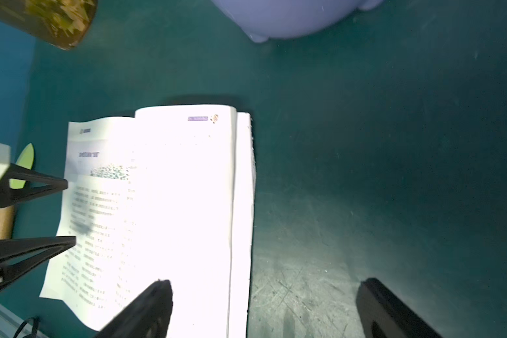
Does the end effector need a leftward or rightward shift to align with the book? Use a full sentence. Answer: With the gripper as reference, the book sits to the left.
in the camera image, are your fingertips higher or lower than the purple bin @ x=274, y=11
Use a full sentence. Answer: The fingertips are lower in the camera image.
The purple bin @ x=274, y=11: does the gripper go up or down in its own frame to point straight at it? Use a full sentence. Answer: For pointing at the purple bin @ x=274, y=11, the required vertical shift in the gripper's own frame is up.
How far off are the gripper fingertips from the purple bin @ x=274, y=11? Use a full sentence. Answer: The purple bin is located 7.5 inches from the end effector's fingertips.
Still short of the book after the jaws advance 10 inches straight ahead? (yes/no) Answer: no
